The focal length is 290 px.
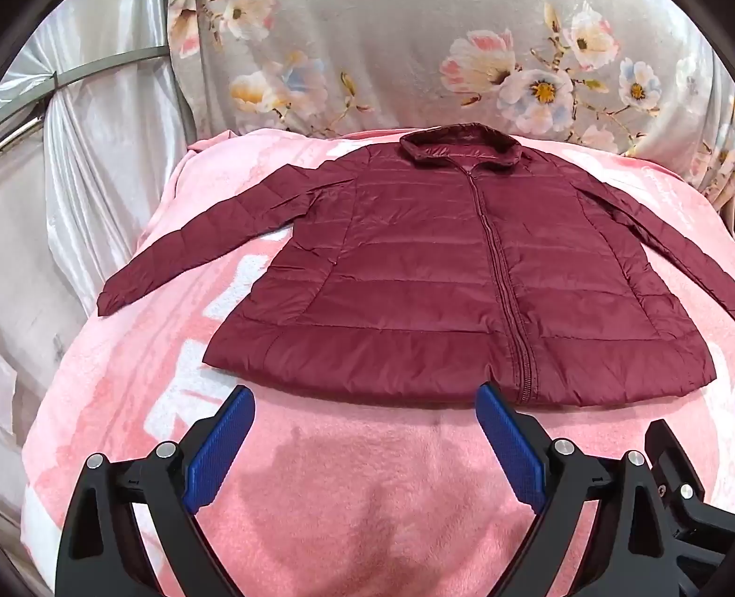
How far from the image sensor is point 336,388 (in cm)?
19.2

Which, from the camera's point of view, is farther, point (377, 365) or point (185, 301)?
point (185, 301)

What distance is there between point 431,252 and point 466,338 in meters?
0.12

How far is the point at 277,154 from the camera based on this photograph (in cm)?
55.8

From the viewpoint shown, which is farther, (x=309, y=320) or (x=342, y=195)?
(x=342, y=195)

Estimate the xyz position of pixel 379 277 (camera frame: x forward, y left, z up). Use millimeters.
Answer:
(275, -12, 20)

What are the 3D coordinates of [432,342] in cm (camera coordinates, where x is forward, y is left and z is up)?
(20.2, -4.6, -3.1)

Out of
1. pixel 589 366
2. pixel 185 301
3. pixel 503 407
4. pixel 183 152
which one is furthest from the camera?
pixel 183 152

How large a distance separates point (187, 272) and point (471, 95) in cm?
68.5

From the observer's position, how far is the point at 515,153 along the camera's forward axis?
432mm

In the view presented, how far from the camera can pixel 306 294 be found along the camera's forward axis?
0.27 m

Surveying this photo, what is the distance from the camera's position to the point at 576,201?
14.30 inches

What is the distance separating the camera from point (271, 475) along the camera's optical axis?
17.2 cm

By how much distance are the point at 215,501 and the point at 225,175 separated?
57.7 cm

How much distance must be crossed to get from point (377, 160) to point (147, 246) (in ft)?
1.58

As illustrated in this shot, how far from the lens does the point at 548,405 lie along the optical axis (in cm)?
18.1

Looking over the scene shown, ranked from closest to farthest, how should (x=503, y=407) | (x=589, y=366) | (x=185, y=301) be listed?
(x=503, y=407)
(x=589, y=366)
(x=185, y=301)

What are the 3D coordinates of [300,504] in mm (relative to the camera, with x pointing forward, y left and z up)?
(156, 45, -138)

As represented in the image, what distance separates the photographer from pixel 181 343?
0.884 ft

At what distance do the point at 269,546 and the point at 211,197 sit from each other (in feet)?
1.86

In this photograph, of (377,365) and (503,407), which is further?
(377,365)

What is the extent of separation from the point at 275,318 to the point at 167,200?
21.53 inches

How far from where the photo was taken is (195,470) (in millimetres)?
59
